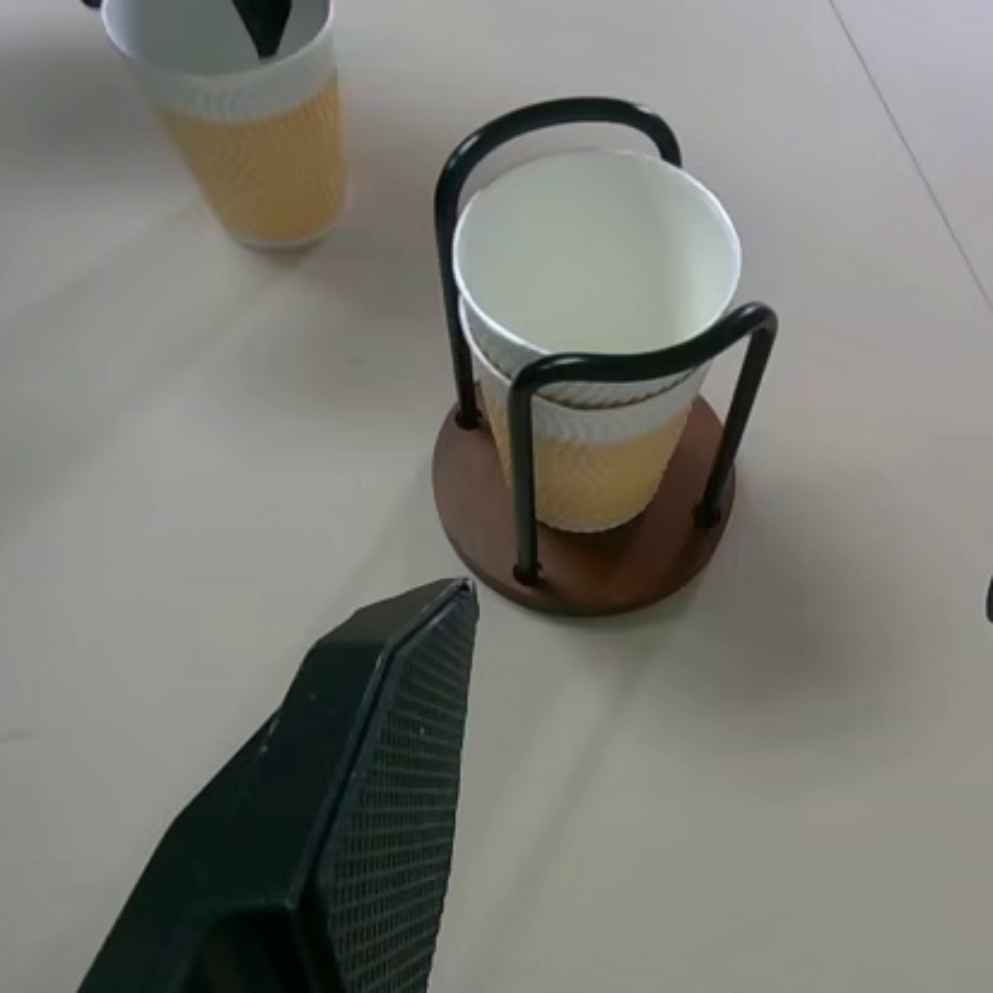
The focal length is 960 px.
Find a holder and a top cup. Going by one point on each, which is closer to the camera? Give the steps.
Holder: at (627, 567), depth ≈ 31.4 cm
Top cup: at (589, 249), depth ≈ 26.3 cm
Compare the depths: 26.3 < 31.4
Answer: top cup
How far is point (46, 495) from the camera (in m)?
0.32
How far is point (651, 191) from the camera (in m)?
0.26
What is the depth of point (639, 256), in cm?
26.4
